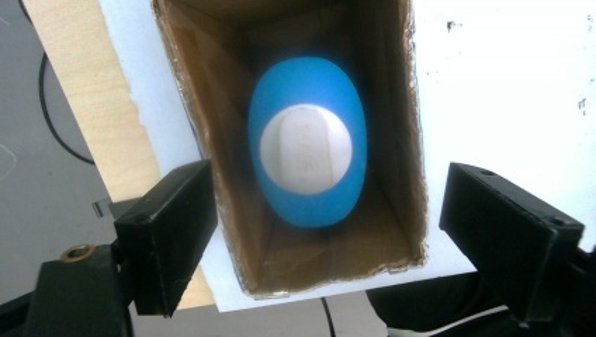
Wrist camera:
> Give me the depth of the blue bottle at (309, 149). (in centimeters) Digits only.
10.6
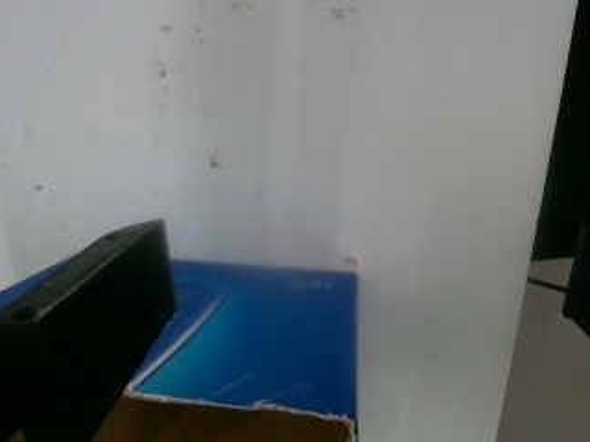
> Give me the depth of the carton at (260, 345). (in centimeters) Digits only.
23.1
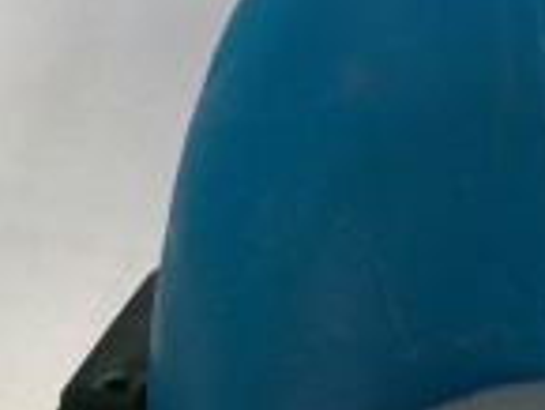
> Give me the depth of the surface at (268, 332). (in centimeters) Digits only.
7.8
